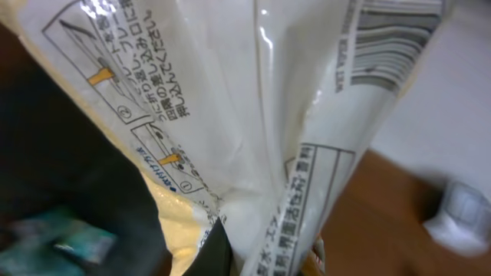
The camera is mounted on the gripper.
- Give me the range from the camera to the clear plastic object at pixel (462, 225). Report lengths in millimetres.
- 557 millimeters
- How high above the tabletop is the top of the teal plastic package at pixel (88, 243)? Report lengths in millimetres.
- 31 millimeters
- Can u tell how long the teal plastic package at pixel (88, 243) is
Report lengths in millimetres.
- 76 millimeters
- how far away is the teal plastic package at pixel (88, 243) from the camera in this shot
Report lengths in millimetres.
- 450 millimeters
